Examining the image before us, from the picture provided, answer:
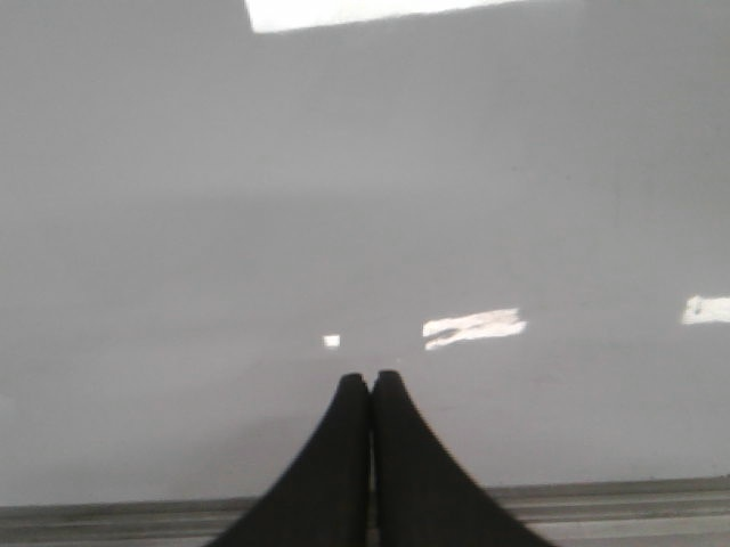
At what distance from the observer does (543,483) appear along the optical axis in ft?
0.535

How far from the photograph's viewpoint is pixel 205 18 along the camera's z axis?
0.169 metres

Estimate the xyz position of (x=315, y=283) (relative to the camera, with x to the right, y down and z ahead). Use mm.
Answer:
(-16, 6, 167)

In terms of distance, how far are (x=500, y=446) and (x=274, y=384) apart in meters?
0.069

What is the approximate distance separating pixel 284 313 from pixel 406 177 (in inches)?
2.16

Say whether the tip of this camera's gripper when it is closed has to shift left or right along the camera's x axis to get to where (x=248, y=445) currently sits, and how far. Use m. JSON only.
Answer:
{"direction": "left", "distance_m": 0.037}

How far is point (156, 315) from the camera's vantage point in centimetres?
17.0

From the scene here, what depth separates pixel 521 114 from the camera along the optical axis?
0.164m

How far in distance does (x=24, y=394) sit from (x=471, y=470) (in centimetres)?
13.6

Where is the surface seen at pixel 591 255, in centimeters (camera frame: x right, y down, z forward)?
(6.4, -0.2, 16.3)

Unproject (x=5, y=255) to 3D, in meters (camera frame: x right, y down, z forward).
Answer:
(-0.112, -0.002, 0.173)

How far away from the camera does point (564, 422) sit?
16.1 centimetres

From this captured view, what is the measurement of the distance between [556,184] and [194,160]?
10.8cm

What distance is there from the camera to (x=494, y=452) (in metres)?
0.164

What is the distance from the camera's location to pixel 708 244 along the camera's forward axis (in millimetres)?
161

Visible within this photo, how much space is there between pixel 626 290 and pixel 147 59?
0.158m

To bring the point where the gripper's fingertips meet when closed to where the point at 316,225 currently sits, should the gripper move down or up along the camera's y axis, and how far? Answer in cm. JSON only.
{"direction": "up", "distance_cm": 4.3}

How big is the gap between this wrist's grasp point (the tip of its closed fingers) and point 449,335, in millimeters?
54

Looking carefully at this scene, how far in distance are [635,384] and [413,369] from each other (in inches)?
2.49

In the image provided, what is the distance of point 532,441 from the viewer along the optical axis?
0.529 ft

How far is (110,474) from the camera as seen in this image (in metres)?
0.169

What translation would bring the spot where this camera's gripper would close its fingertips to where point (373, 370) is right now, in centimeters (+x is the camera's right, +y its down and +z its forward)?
(0.1, 0.1, 4.9)
